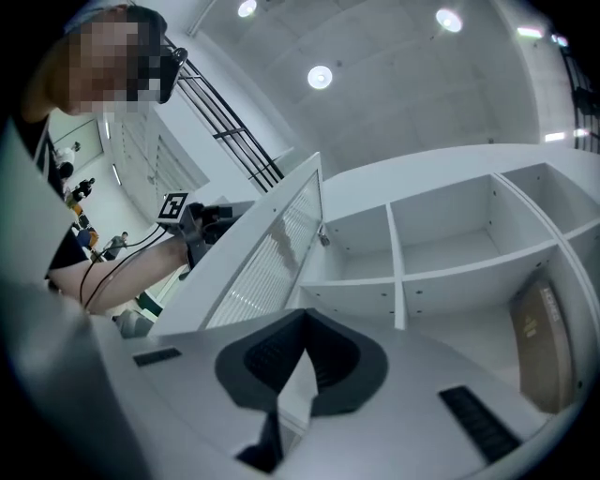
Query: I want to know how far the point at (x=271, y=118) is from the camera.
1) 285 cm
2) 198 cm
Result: 1
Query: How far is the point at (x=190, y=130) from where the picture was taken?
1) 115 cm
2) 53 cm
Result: 1
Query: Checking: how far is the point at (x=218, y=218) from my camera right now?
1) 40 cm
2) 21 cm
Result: 2
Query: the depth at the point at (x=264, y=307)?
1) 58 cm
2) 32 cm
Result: 2
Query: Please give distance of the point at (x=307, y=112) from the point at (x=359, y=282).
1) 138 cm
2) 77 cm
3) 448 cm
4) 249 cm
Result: 3
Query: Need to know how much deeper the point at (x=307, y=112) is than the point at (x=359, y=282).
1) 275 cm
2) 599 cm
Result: 1
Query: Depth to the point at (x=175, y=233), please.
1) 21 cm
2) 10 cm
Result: 1
